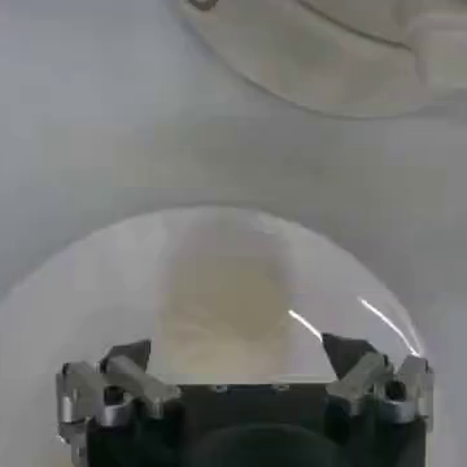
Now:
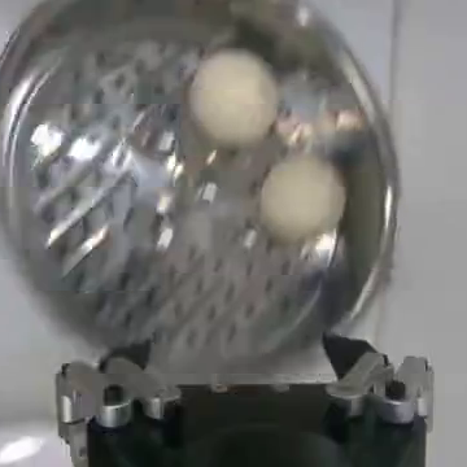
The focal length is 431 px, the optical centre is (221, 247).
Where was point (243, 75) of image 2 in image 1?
out of view
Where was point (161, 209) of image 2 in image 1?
out of view
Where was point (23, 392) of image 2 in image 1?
[191, 182]
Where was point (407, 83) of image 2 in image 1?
out of view
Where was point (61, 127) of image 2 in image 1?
out of view
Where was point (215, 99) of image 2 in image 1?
out of view
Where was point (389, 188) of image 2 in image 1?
out of view
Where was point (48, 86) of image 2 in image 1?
out of view
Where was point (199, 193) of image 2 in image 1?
out of view
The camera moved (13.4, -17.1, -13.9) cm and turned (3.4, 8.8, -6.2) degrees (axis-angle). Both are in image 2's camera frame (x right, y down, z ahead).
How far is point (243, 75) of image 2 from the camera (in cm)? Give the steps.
Same point in image 1: out of view, so can't triangulate
Estimated depth ≈ 32.9 cm
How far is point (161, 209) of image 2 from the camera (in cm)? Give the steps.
Same point in image 1: out of view, so can't triangulate
Estimated depth ≈ 33.8 cm
